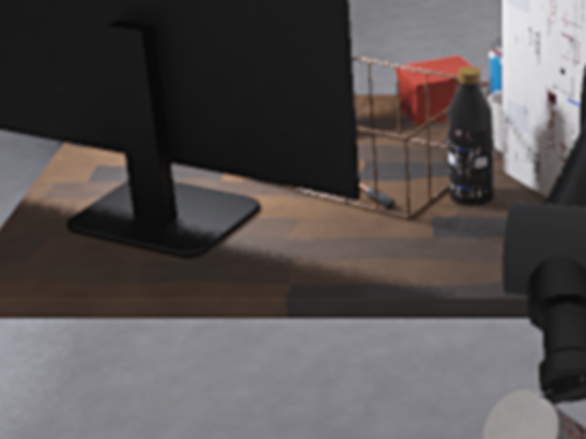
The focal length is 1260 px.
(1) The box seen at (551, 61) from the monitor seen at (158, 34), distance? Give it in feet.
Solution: 1.6 feet
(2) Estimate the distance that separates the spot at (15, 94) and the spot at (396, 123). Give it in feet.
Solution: 1.9 feet
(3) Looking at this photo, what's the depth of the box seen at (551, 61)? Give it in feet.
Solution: 5.2 feet
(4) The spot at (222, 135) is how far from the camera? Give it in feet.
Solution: 5.3 feet
